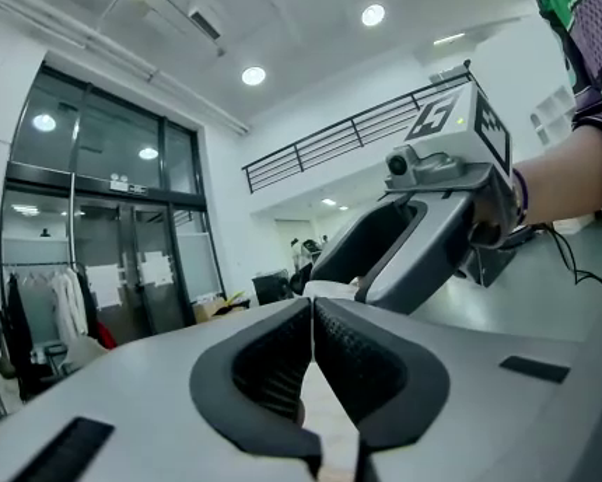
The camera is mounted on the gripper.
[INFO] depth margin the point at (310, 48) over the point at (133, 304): 4 feet.
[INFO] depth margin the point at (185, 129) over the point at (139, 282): 5 feet.
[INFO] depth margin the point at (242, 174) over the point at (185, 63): 7 feet.
